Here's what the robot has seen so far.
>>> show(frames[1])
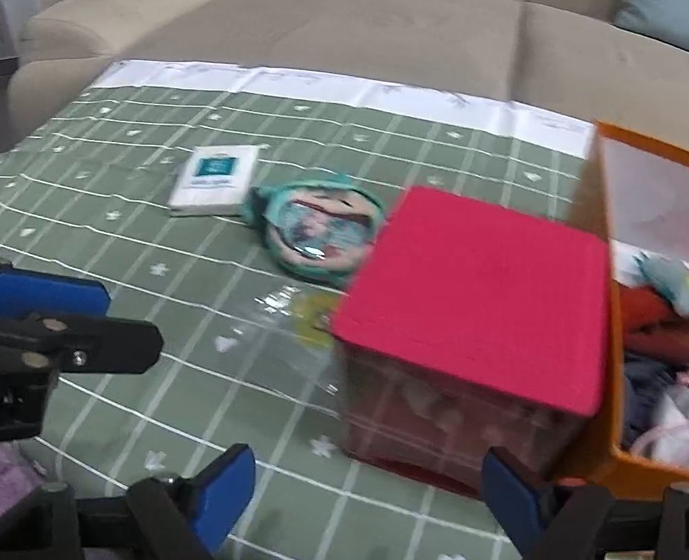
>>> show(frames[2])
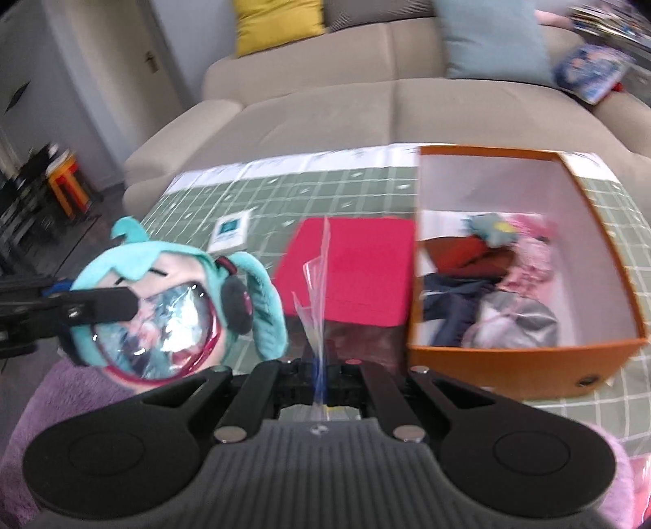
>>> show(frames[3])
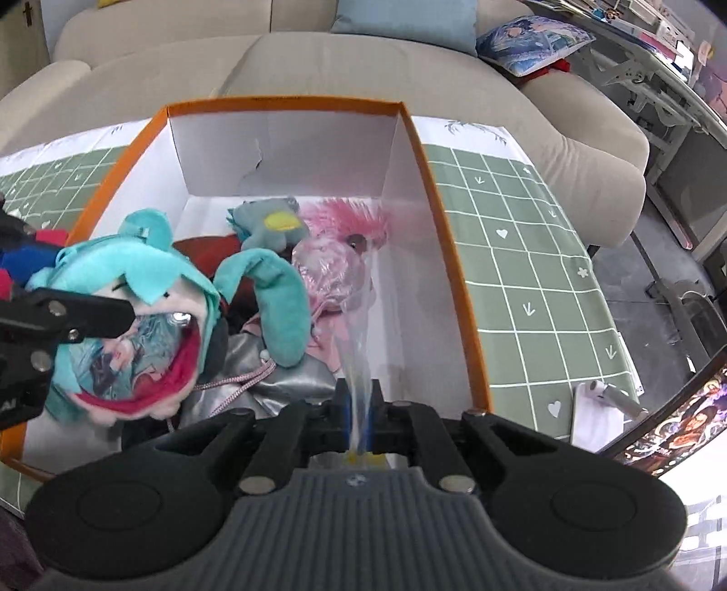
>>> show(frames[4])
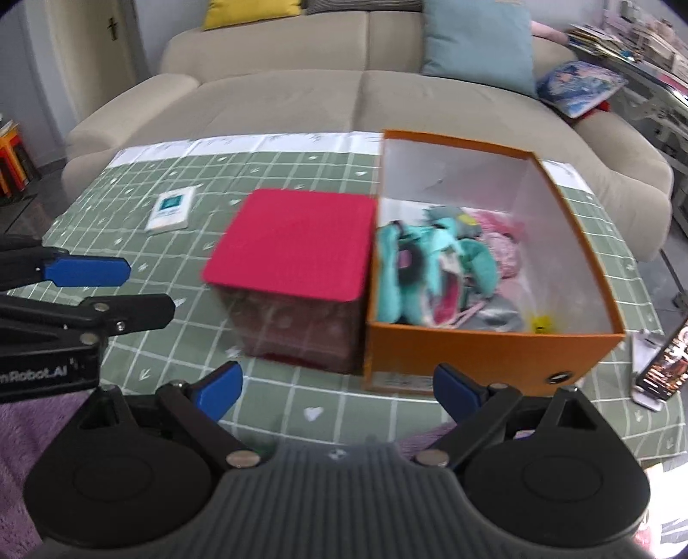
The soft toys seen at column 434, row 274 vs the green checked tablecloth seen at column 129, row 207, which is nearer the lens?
The soft toys.
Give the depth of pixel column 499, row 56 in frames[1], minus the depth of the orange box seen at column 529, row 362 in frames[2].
56.9 centimetres.
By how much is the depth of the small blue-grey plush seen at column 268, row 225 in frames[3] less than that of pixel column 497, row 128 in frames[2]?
33.1 centimetres.
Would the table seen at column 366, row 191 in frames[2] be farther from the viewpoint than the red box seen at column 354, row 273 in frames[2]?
Yes.
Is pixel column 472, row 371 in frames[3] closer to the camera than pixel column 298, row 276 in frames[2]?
Yes.
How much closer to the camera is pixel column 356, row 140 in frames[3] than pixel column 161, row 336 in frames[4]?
4.5 centimetres.
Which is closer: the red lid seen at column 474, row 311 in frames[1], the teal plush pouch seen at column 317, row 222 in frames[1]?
The red lid.
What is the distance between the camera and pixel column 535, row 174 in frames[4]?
34.2 centimetres.
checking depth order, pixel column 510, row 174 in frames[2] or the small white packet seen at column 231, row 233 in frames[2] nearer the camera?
Pixel column 510, row 174 in frames[2].
